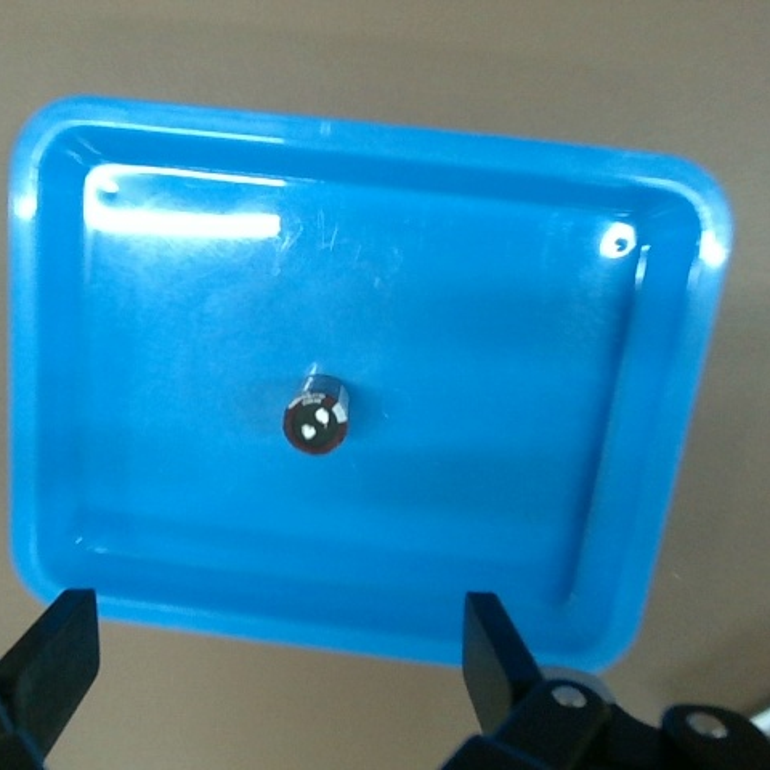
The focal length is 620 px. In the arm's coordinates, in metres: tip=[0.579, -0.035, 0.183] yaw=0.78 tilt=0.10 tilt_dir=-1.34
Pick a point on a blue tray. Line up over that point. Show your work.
Blue tray: pixel (504, 297)
Going straight down, the gripper lands at: (317, 450)
Gap right in the image ≈ 0.099 m
Gap up in the image ≈ 0.081 m
Image right, in the arm's axes = (cos(yaw), sin(yaw)) = (cos(0.78), sin(0.78)) = (0.711, 0.703)
Image up, in the arm's axes = (-sin(yaw), cos(yaw)) = (-0.703, 0.711)
Move = gap right * image right + gap up * image up = 0.099 * (0.711, 0.703) + 0.081 * (-0.703, 0.711) = (0.013, 0.127) m
Target = tip + move = (0.579, -0.035) + (0.013, 0.127) = (0.592, 0.092) m
Length of the move = sqrt(0.013^2 + 0.127^2) = 0.128 m
Lined up to begin with (within 0.02 m)? 0.128 >= 0.02, so no
